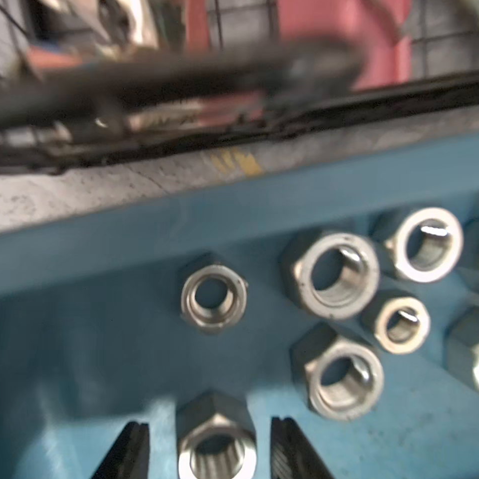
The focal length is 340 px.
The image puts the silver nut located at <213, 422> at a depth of 9.8 centimetres.
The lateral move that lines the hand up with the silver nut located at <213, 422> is 0.1 centimetres right.
